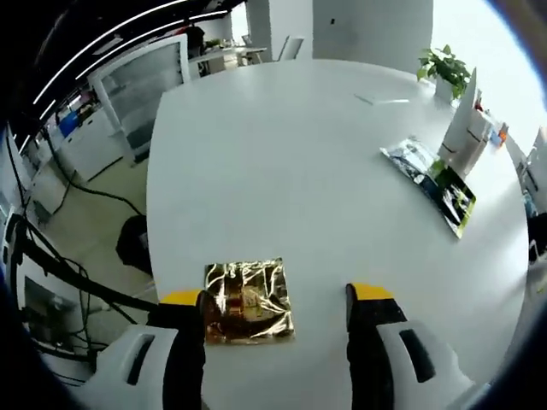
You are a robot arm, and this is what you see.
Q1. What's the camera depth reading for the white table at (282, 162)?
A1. 0.198 m

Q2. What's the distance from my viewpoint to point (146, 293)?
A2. 0.761 m

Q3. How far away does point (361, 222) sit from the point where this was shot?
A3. 0.150 m

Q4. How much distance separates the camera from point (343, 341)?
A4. 0.094 m

